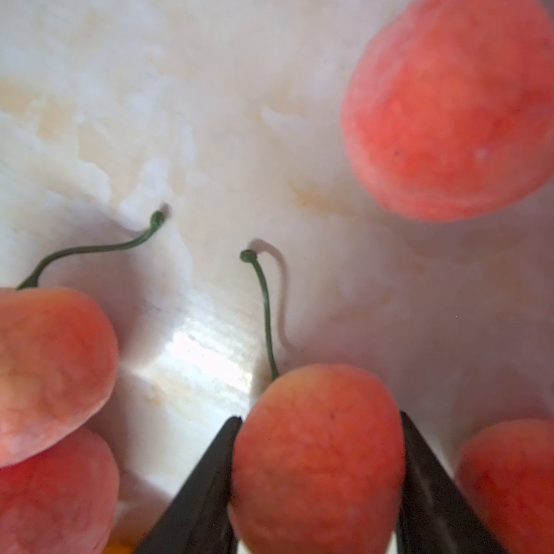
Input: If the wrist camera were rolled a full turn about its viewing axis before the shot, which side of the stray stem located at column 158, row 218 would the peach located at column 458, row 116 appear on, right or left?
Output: right
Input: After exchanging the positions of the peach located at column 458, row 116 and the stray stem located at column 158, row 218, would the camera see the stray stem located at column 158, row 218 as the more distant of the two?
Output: no
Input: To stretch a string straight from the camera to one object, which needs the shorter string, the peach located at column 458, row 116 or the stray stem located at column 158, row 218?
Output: the peach
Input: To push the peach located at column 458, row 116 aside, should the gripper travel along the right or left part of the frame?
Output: right
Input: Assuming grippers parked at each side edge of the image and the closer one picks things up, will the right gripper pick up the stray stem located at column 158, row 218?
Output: no
